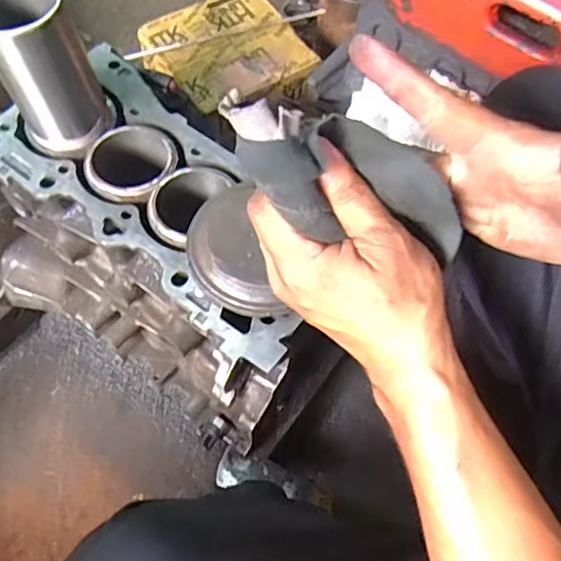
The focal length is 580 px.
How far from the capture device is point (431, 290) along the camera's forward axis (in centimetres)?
28.3

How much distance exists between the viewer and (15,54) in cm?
46.8

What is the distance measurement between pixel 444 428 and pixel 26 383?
0.602 meters

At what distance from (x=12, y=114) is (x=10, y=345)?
32.2 centimetres

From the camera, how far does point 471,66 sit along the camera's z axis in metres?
0.642

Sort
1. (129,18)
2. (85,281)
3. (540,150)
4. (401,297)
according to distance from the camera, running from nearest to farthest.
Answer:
(540,150) → (401,297) → (85,281) → (129,18)

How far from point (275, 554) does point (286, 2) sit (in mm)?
1046

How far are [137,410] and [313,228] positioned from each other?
52.0 centimetres

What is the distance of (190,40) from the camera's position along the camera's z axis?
0.774 metres

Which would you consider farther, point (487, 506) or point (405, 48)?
point (405, 48)

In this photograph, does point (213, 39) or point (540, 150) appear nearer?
point (540, 150)

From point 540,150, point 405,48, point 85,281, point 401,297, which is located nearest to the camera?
point 540,150

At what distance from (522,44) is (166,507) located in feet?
1.774

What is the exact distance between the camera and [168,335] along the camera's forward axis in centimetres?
55.7

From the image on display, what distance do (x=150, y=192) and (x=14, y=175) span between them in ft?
0.422

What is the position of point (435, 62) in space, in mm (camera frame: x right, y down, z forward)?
(190, -267, 704)

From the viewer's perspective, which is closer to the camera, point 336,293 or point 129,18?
point 336,293

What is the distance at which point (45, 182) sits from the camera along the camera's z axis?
0.540 m

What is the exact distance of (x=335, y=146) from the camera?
27.4 cm

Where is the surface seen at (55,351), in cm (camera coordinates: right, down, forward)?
(-29.0, 9.2, 74.4)

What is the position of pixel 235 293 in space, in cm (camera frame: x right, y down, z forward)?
(-3.7, 1.1, 47.2)

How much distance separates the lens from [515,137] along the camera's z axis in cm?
25.6

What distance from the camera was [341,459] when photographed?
700 millimetres
